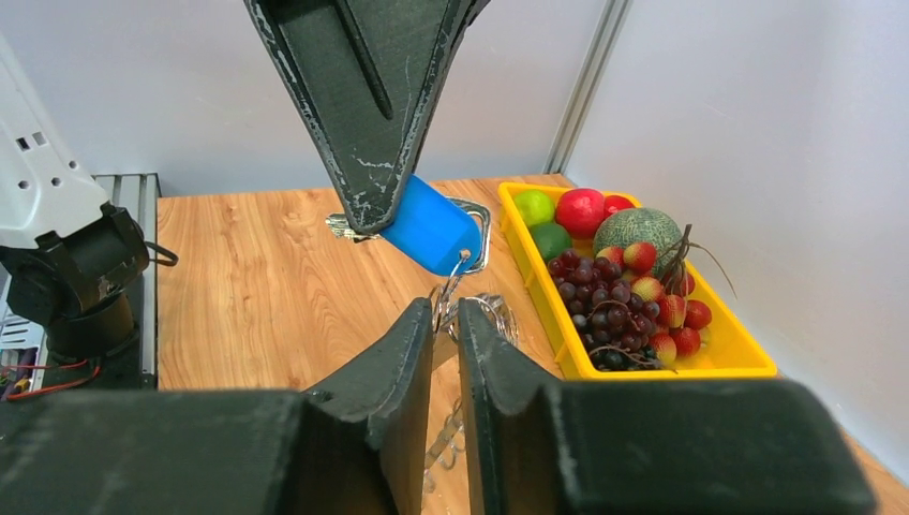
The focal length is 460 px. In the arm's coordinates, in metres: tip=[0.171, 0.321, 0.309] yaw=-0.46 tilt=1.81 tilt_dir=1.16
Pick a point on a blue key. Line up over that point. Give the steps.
Blue key: pixel (433, 230)
Going straight down, the gripper lands at: (431, 310)
Gap right in the image ~ -0.004 m
Gap up in the image ~ 0.011 m
Image right, in the arm's axes = (cos(yaw), sin(yaw)) = (cos(-0.46), sin(-0.46)) = (0.896, -0.444)
Image up, in the arm's axes = (-sin(yaw), cos(yaw)) = (0.444, 0.896)
Move = gap right * image right + gap up * image up = -0.004 * (0.896, -0.444) + 0.011 * (0.444, 0.896) = (0.001, 0.012) m
Goal = tip + move = (0.171, 0.321) + (0.001, 0.012) = (0.172, 0.333) m
Length of the move = sqrt(0.001**2 + 0.012**2) = 0.012 m
Lined up before moving (within 0.02 m)? 0.012 < 0.02, so yes
